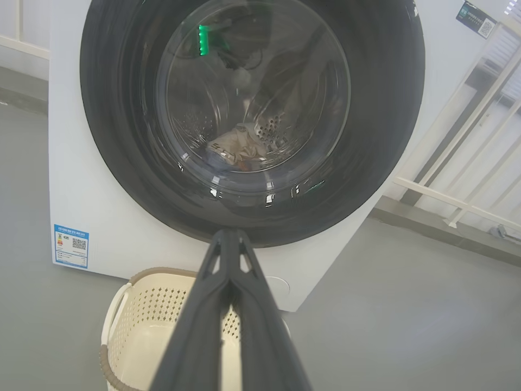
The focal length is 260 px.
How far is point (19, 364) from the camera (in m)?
0.419
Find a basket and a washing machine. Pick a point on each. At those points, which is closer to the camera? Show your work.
Basket: pixel (144, 308), depth ≈ 53.7 cm
Washing machine: pixel (180, 159), depth ≈ 45.3 cm
Comparison: 45.3 < 53.7
Answer: washing machine
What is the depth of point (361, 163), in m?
0.428
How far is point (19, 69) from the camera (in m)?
1.143
